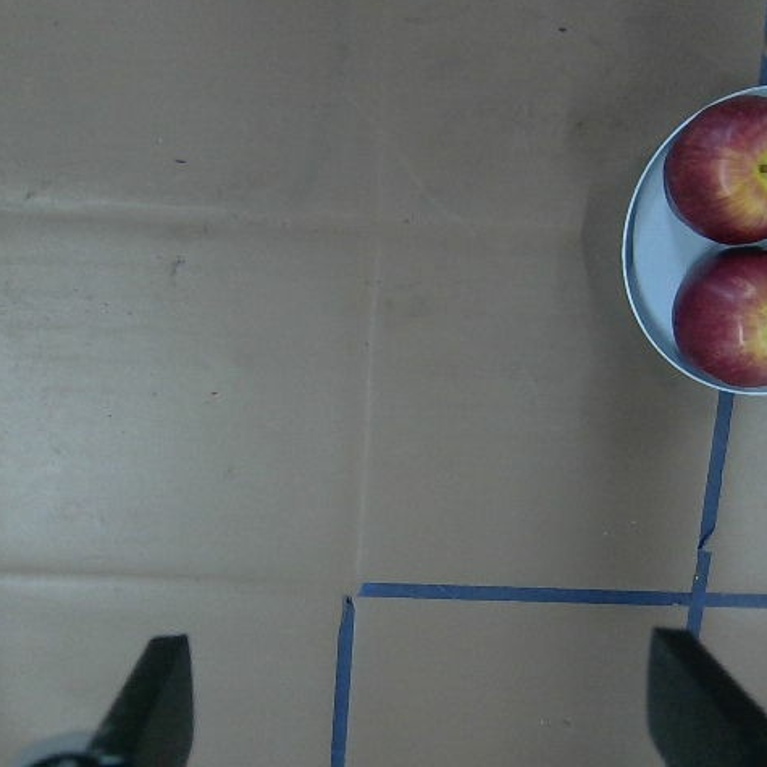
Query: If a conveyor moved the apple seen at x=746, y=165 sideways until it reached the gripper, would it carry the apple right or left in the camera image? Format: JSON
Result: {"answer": "left"}
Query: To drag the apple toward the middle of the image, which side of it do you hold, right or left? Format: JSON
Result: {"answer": "left"}
